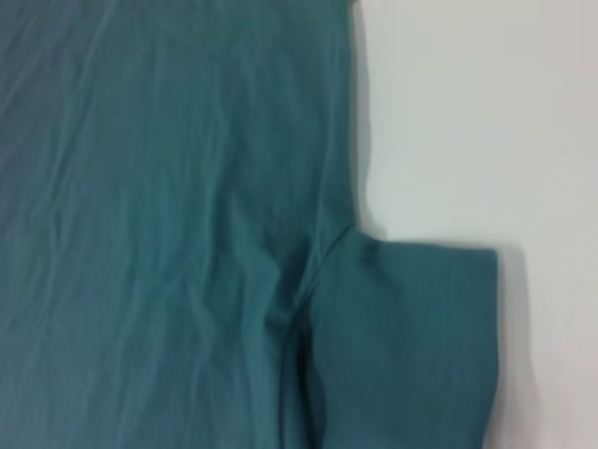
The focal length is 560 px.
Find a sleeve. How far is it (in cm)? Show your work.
Pixel: (404, 374)
Edges: (310, 339), (496, 339)
Span in pixels = 496 - 310 = 186 px
Real span: about 8.9 cm
Depth = focal length * real span / span in pixels = 560 * 8.9 / 186 = 26.8 cm
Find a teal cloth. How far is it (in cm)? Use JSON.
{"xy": [198, 298], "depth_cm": 32.7}
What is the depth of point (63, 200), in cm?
43.0
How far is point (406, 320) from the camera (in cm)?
26.1
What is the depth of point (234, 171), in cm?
34.7
